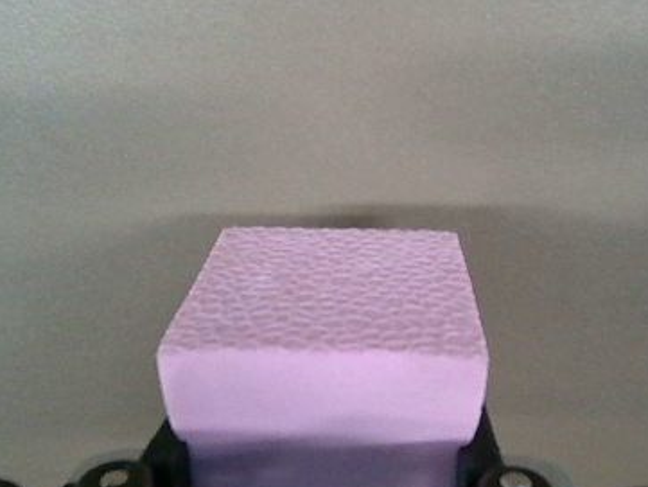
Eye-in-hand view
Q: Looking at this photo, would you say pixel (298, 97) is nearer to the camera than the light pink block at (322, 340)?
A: No.
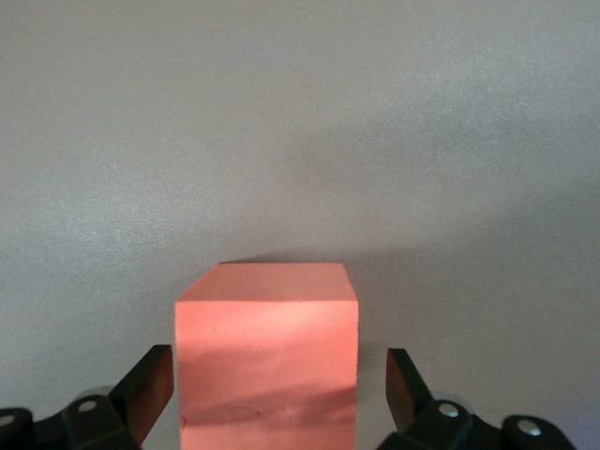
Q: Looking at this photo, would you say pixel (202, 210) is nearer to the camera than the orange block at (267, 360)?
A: No.
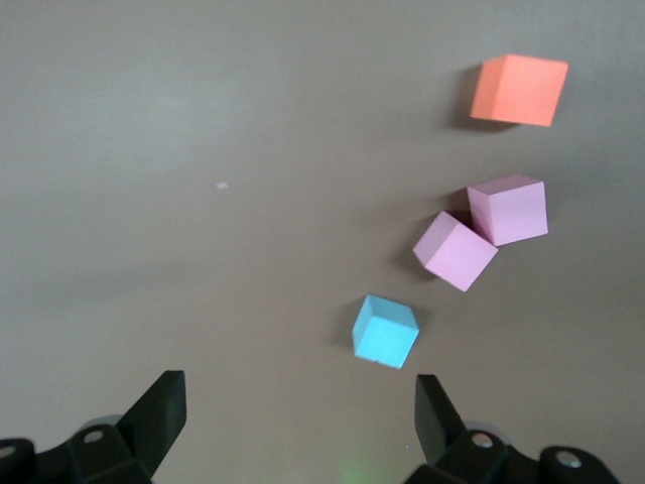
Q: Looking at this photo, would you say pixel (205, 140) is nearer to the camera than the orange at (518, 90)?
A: No.
